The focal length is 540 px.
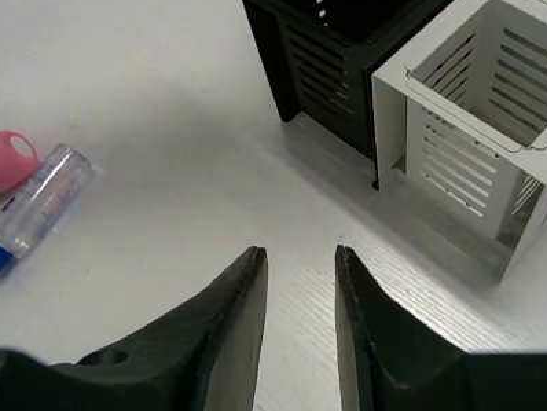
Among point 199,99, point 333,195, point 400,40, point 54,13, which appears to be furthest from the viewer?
point 54,13

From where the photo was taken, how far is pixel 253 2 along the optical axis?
33.3 centimetres

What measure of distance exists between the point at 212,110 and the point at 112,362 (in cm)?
40.8

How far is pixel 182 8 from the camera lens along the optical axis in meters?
0.541

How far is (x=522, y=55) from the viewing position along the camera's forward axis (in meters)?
0.306

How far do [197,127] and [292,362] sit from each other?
0.216 m

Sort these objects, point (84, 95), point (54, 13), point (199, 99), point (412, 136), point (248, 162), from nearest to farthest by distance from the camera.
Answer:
1. point (412, 136)
2. point (248, 162)
3. point (199, 99)
4. point (84, 95)
5. point (54, 13)

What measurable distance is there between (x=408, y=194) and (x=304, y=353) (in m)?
0.137

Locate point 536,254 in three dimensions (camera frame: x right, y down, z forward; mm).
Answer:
(177, 33, 346)

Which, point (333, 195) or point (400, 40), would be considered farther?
point (333, 195)

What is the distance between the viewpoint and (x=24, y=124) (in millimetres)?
507

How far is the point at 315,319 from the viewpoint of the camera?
0.359m

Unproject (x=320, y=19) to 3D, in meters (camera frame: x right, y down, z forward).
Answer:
(0.034, -0.132, 0.380)

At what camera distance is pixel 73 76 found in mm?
525

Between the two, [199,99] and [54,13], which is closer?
[199,99]

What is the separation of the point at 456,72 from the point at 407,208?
0.105 m

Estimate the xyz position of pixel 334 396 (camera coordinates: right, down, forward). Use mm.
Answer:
(38, 118, 332)

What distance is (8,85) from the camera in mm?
537

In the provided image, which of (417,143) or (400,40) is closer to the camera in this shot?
(400,40)

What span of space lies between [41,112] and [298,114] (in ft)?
0.790

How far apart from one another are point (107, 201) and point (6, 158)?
8.6cm

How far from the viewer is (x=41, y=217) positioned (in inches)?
16.94

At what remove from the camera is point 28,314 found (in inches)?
16.07
